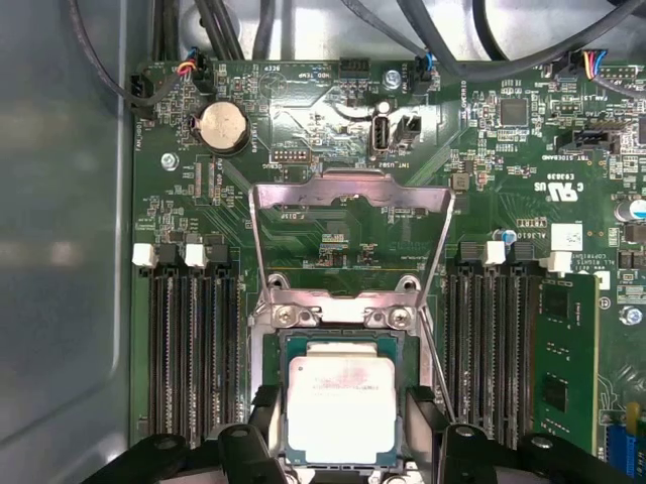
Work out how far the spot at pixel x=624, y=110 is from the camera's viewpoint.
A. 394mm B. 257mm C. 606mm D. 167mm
D
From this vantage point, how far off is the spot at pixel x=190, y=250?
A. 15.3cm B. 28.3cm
A
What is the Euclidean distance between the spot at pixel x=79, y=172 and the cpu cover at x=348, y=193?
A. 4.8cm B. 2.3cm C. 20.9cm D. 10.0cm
D
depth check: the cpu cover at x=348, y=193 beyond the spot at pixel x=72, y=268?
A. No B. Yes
B
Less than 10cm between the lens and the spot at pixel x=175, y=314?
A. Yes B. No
B
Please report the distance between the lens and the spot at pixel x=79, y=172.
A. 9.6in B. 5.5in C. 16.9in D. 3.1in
B
